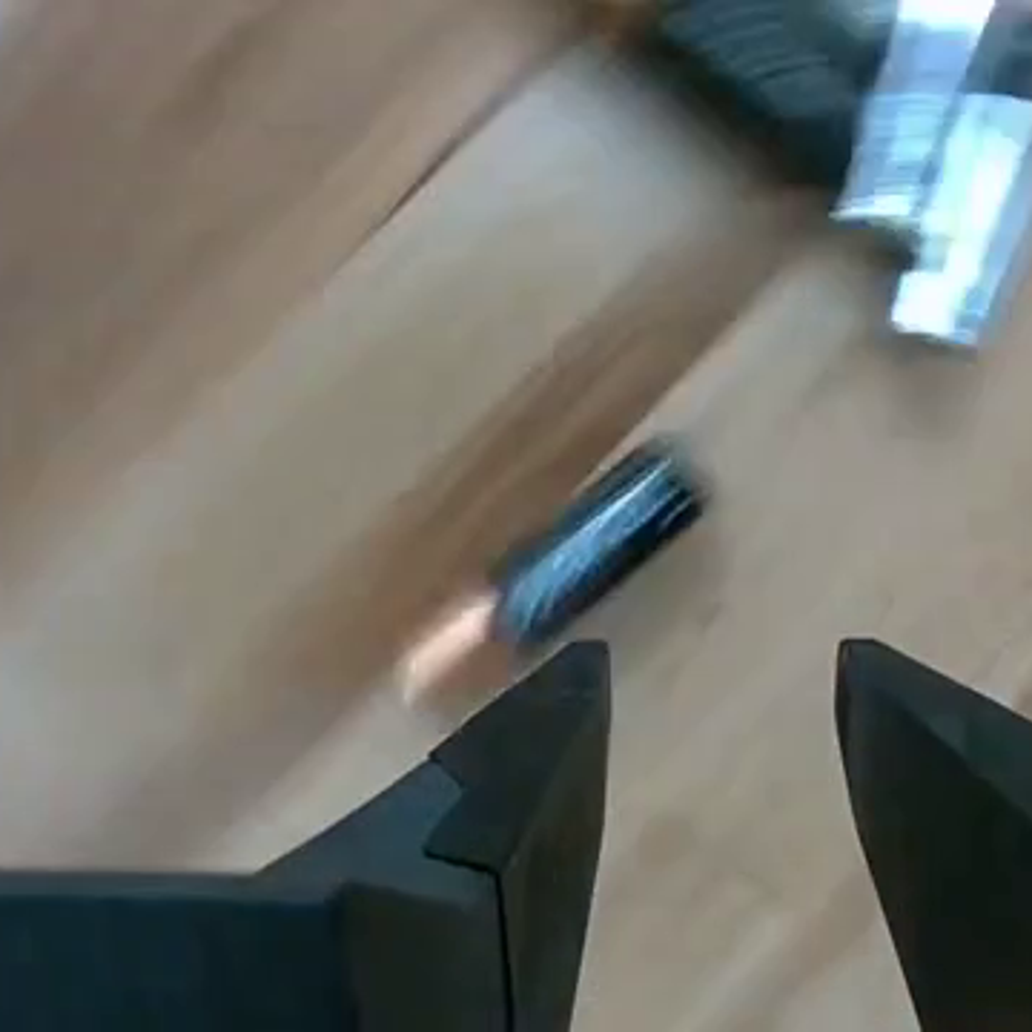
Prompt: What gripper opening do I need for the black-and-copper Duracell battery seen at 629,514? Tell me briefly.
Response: Approximately 0.013 meters.

